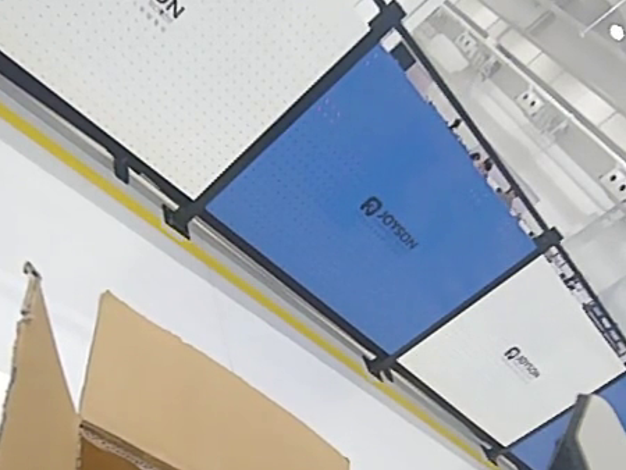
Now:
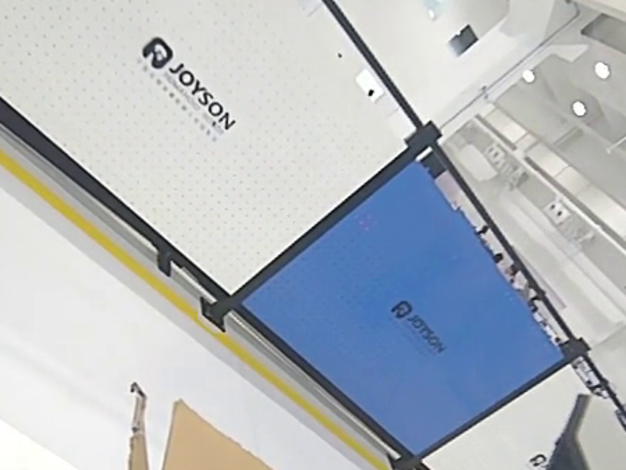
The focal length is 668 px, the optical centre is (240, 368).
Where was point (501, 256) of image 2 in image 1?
[475, 151]
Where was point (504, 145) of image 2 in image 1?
[475, 32]
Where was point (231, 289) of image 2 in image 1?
[193, 194]
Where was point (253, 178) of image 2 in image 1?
[209, 73]
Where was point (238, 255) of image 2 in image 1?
[198, 156]
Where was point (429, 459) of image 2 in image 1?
[404, 358]
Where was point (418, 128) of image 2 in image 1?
[381, 9]
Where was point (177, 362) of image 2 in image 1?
[141, 273]
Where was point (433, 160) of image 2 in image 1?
[402, 51]
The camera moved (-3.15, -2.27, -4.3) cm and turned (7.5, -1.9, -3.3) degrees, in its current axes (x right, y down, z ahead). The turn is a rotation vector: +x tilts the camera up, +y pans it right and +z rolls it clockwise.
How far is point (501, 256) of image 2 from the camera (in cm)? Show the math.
In image 1: (475, 151)
Lens distortion: small
Corrected for the turn = (475, 151) rotated by (-7.5, 1.9, 3.3) degrees = (502, 256)
Parallax in x = 502 − 501 = 1 px, too small to triangulate
Depth by eye ≈ 290.9 cm
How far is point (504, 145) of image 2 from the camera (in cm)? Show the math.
In image 1: (475, 32)
Lens distortion: too large to triangulate
Depth by eye ≈ 657.1 cm
